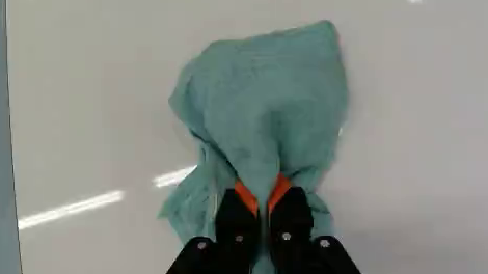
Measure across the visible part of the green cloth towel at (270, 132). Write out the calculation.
Real size ≈ 12.7 cm
Edge pixels: (187, 126), (336, 138)
Size in pixels = √((336 − 187)² + (138 − 126)²) = 149 px
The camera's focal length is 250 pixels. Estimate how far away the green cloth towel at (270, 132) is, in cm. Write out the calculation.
Distance from the camera = focal length × real size / size in pixels = 250 × 12.7 / 149 = 21.3 cm
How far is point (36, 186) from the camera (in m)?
0.289
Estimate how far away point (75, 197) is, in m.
0.272
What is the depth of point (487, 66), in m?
0.187
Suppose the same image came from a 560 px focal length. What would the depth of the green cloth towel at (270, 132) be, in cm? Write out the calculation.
Distance from the camera = focal length × real size / size in pixels = 560 × 12.7 / 149 = 47.7 cm
